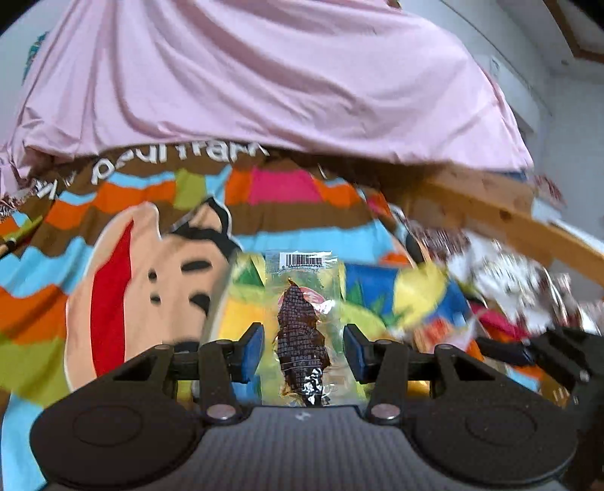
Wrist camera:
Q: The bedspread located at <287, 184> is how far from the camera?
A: 0.535 metres
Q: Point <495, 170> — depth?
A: 0.636 metres
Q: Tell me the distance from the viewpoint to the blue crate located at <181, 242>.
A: not visible
